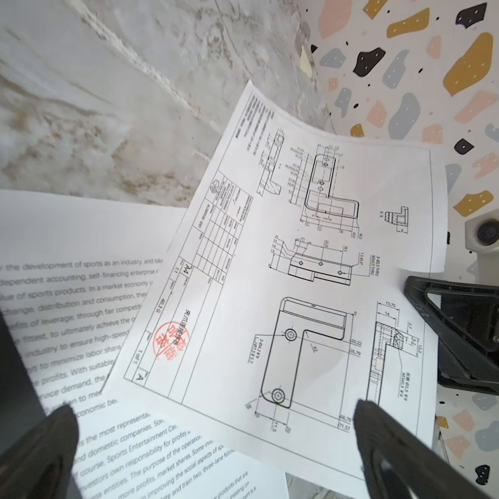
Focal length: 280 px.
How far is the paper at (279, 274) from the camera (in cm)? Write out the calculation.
Actual size ≈ 20.4 cm
Edges: (178, 229), (436, 344)
Size in pixels = √((436 - 178)² + (344 - 229)²) = 282 px
Depth = focal length × actual size / size in pixels = 280 × 20.4 / 282 = 20.3 cm
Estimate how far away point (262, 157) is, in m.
0.280
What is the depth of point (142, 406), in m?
0.158
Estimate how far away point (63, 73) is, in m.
0.161
